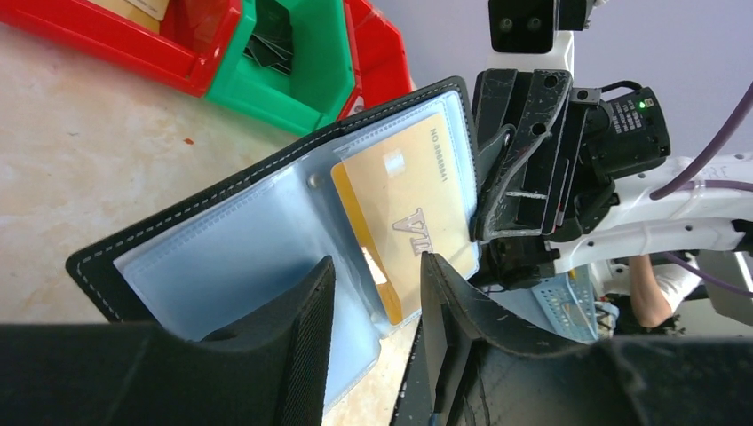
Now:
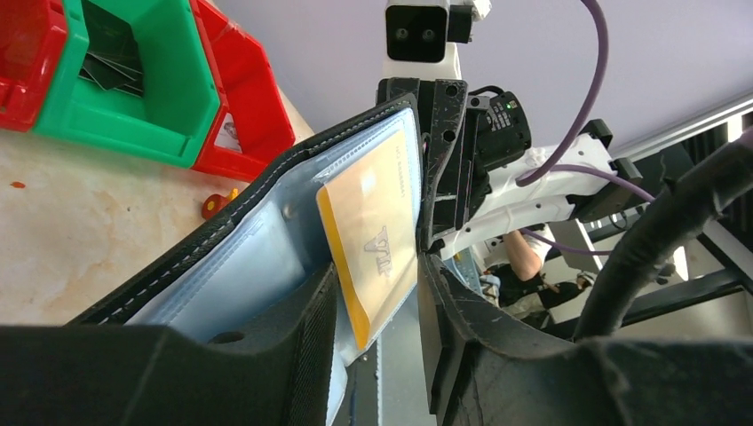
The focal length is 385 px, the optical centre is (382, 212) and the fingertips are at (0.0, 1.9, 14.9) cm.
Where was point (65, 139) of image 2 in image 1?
[225, 106]
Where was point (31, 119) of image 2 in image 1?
[205, 87]
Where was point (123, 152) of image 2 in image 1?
[268, 122]
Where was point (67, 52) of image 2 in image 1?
[238, 31]
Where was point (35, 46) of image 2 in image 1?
[215, 26]
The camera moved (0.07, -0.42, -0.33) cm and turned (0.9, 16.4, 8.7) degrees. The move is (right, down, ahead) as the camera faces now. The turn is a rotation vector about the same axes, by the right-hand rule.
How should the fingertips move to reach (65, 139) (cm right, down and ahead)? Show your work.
Same point in image 1: (225, 106)
Lens distortion: small
With the camera's turn undone = (225, 106) rotated by (-0.9, -16.4, -8.7) degrees = (58, 132)
Shift in x = 58 - 65 = -7 px, too small to triangulate
Depth ≈ 25.7 cm
Right of the camera ≈ -21.5 cm
Down from the camera ≈ -5.0 cm
Offset = (right, down, depth) - fingertips = (-21.5, -5.0, 25.7) - (0.0, 1.9, 14.9) = (-21.5, -6.9, 10.8) cm
Between the fingers? no
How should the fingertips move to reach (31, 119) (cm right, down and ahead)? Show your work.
Same point in image 1: (205, 87)
Lens distortion: small
With the camera's turn undone = (205, 87) rotated by (-0.9, -16.4, -8.7) degrees = (26, 111)
Shift in y = 111 - 119 = -8 px, too small to triangulate
Depth ≈ 23.2 cm
Right of the camera ≈ -21.5 cm
Down from the camera ≈ -5.7 cm
Offset = (right, down, depth) - fingertips = (-21.5, -5.7, 23.2) - (0.0, 1.9, 14.9) = (-21.5, -7.6, 8.3) cm
Between the fingers? no
